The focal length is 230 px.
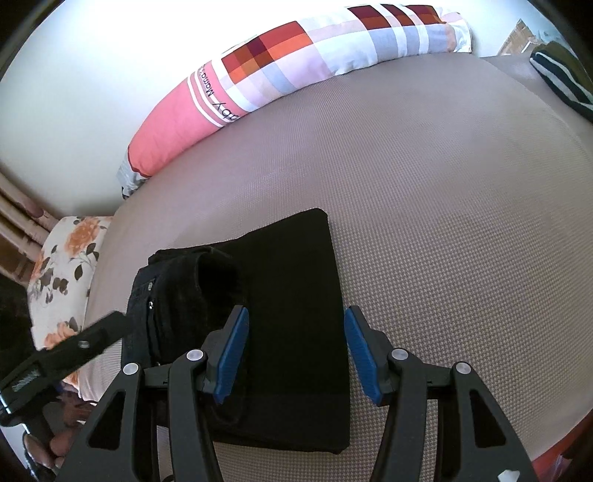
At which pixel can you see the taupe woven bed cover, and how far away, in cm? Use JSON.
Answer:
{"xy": [445, 230], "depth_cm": 15.9}

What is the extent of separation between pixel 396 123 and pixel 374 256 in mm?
184

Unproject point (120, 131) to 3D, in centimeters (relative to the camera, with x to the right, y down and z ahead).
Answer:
(-52.4, -36.1, 46.5)

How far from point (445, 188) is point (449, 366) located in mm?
152

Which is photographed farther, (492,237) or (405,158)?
(405,158)

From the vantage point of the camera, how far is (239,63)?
1.039ft

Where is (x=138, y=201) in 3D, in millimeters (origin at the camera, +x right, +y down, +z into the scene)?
(-432, -141, 514)

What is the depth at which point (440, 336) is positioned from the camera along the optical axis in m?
0.129

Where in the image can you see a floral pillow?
[63,267]

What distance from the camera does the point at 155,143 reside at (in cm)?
45.2

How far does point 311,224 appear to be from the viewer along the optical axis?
201 millimetres

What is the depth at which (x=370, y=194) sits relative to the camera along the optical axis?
20.7cm

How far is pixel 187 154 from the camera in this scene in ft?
1.554

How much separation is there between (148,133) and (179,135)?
0.353 ft

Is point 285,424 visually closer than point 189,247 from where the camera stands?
Yes

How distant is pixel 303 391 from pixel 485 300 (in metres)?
0.150

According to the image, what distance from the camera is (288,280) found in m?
0.189

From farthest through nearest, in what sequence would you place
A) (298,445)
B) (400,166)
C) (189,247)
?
(189,247) > (400,166) > (298,445)

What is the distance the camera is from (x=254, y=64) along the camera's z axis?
314 mm
